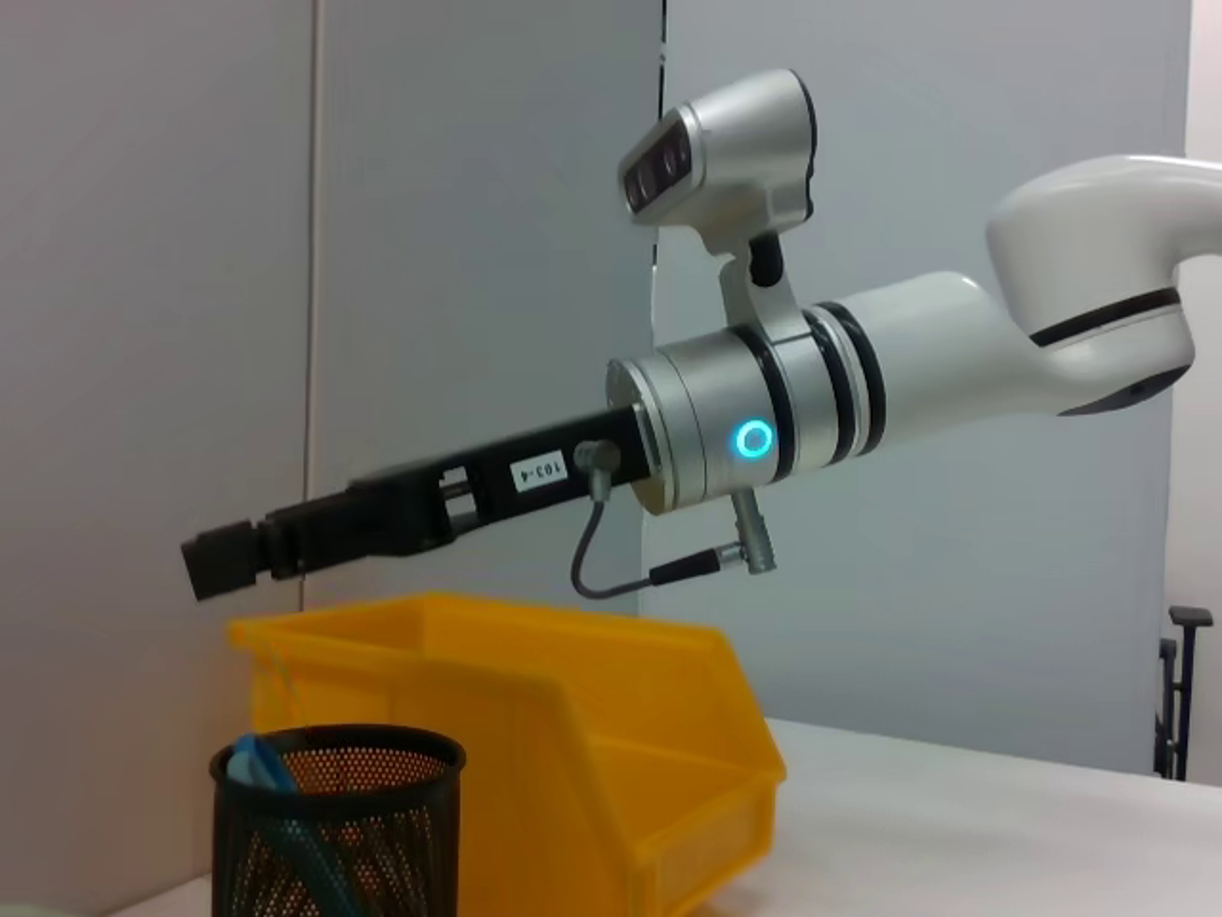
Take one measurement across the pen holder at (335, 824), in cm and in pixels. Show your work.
Physical size ≈ 7.6 cm
Opposite edges: (214, 820), (459, 820)
Size in the image = 459 - 214 = 245 px
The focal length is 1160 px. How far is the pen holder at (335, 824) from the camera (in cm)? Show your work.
Distance = focal length × physical size / size in the image = 1160 × 7.6 / 245 = 36.0 cm
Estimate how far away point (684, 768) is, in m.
0.551
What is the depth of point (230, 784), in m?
0.362
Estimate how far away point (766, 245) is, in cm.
41.6
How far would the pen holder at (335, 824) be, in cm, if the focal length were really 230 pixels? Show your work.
Distance = focal length × physical size / size in the image = 230 × 7.6 / 245 = 7.1 cm
